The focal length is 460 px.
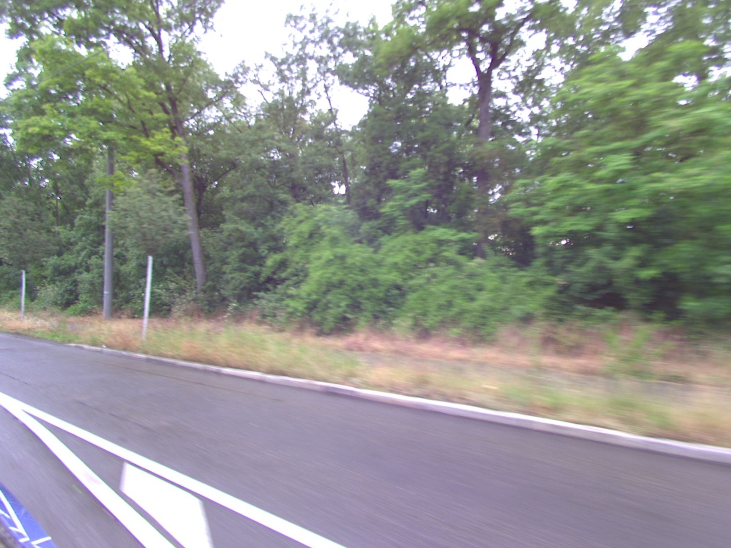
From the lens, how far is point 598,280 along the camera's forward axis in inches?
420

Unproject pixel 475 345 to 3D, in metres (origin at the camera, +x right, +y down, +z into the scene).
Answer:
(2.91, 1.85, 12.09)

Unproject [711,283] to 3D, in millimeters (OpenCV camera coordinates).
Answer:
(7474, 201, 9859)

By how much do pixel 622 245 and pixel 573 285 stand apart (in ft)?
5.44

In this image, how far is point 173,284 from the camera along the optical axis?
2503cm

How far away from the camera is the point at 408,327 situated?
41.3 feet

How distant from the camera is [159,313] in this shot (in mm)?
23303

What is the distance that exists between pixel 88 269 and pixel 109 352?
81.6 ft

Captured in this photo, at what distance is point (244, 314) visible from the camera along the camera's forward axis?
17611 millimetres

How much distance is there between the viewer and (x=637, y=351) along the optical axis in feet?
27.4

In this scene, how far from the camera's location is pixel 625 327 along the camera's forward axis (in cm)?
1003

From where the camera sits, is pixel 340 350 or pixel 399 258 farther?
pixel 399 258

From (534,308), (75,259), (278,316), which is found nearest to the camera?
(534,308)

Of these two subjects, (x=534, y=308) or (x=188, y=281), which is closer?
(x=534, y=308)

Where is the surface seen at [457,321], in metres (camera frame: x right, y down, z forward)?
(2.56, 1.28, 12.75)

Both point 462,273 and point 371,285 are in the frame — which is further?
point 371,285

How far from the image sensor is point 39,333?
15.4 m

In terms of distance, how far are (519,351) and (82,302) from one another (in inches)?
1253

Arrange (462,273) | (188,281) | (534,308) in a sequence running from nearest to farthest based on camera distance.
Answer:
1. (534,308)
2. (462,273)
3. (188,281)

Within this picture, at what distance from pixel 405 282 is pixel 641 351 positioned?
8062mm

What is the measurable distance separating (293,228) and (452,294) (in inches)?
277

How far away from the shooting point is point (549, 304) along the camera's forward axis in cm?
1139

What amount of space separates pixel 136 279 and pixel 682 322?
28.7m
